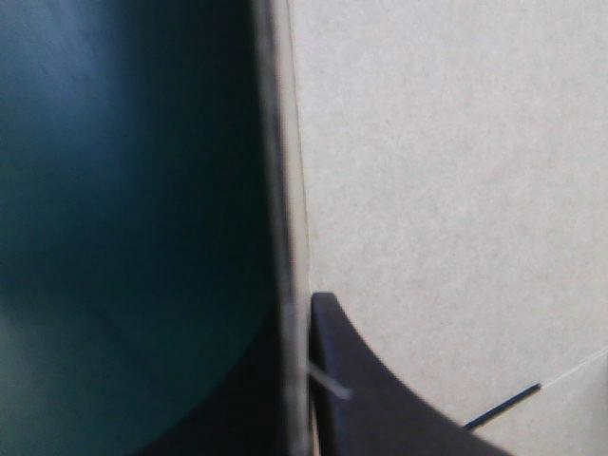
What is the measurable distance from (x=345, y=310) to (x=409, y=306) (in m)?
0.032

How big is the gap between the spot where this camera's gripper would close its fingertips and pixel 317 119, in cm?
8.9

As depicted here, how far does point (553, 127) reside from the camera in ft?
0.739

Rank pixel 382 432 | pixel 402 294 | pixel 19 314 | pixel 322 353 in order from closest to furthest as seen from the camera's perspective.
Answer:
pixel 382 432
pixel 322 353
pixel 19 314
pixel 402 294

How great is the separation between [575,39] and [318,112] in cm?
13.6

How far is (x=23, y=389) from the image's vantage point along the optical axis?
0.154 meters

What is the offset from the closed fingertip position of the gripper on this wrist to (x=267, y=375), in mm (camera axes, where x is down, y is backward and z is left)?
(-3, 40, 7)

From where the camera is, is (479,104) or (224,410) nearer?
(224,410)

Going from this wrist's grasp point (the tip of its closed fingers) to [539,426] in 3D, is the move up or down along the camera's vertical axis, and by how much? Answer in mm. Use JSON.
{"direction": "down", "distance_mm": 84}

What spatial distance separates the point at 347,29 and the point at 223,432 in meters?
0.156

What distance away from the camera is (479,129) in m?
0.210

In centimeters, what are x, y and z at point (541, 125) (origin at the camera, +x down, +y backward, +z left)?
(-3.7, -22.2, -11.3)

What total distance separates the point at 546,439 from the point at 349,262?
0.159m

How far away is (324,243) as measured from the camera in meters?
0.189

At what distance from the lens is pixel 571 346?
249 mm

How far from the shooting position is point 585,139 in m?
0.234

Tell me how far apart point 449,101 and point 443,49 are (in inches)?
0.84

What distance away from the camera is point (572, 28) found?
8.74 inches

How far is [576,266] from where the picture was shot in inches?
9.57

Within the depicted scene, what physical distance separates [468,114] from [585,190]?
0.273 feet

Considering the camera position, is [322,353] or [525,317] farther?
[525,317]

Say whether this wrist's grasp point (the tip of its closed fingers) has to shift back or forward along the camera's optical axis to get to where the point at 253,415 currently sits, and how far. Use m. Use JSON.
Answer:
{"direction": "back", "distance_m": 0.052}

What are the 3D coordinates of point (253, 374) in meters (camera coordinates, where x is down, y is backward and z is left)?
(0.029, -0.080, 0.008)

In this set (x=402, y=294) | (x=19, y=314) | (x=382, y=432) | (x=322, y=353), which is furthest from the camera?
(x=402, y=294)

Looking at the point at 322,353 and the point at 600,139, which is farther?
the point at 600,139

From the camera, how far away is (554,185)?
23.0cm

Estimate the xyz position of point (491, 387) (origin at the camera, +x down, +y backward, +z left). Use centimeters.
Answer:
(8.9, -23.2, -9.3)
